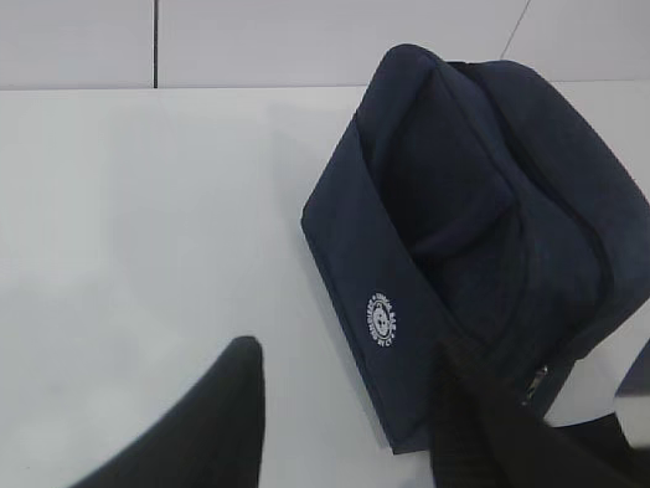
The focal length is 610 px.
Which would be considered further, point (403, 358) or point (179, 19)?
point (179, 19)

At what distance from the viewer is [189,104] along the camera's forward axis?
0.580m

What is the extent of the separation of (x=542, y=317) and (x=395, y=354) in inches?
3.82

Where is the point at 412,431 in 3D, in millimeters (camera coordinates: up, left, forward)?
(-113, -53, 375)

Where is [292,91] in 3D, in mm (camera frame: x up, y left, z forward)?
(158, 34, 629)

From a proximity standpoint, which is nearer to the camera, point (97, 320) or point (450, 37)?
point (97, 320)

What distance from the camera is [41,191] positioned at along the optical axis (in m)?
0.478

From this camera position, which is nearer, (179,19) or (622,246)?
(622,246)

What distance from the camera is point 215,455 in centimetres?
8.1

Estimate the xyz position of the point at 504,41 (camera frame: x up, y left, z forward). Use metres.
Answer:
(0.228, -0.202, 0.681)

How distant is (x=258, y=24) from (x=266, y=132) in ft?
0.326

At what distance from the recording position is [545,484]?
0.072m

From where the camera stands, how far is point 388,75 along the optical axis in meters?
0.405

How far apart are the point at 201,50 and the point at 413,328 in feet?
1.157

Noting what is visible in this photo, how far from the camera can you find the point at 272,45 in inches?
23.08

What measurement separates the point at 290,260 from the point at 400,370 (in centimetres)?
15.0

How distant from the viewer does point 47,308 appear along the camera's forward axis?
0.418 metres

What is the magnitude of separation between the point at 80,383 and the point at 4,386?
4.2 centimetres

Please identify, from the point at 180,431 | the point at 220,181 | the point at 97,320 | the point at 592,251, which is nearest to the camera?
the point at 180,431

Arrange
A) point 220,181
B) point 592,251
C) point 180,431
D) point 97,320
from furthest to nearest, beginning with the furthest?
point 220,181 → point 97,320 → point 592,251 → point 180,431

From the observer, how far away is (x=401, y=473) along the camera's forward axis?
1.305ft

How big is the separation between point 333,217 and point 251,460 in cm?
35.2

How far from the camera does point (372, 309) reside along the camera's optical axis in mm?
399
